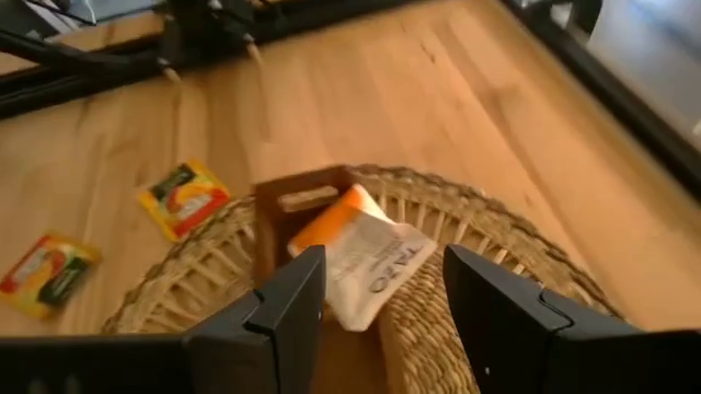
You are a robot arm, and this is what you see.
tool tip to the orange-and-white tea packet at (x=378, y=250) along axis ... 89 mm
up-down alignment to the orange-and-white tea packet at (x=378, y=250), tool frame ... 46 mm down
